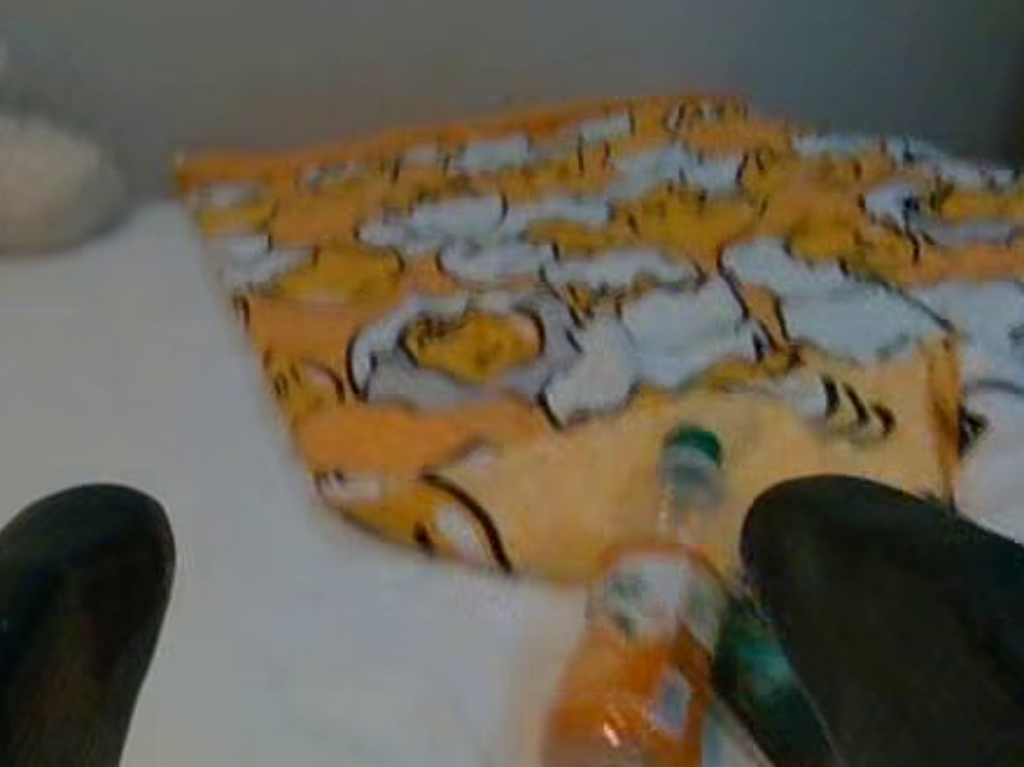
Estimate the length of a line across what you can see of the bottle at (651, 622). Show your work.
True size ≈ 4.8 cm
Opposite edges: (588, 612), (717, 633)
Size in pixels = √((717 − 588)² + (633 − 612)²) = 131 px
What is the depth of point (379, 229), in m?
0.92
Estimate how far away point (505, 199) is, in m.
0.96
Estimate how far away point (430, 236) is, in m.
0.89
